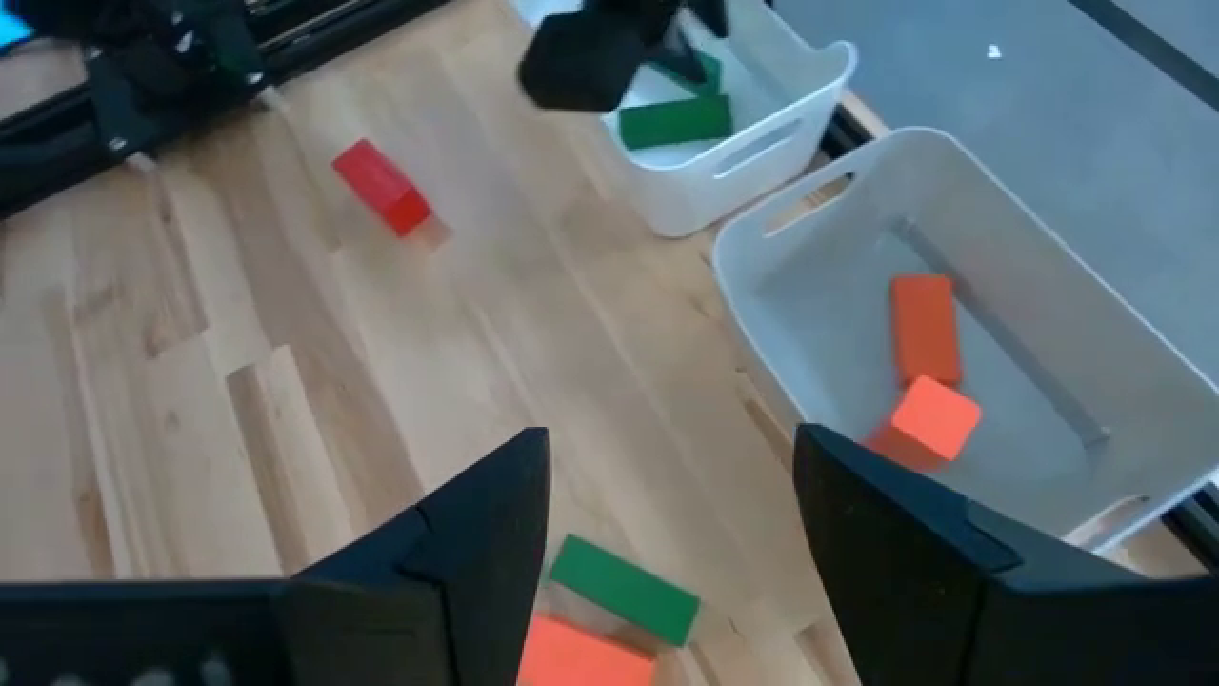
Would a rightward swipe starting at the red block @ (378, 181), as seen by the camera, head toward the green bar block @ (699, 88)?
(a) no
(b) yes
(b) yes
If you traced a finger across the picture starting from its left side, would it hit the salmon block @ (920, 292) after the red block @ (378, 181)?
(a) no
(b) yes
(b) yes
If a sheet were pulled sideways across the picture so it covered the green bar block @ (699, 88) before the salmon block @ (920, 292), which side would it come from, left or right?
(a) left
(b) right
(a) left
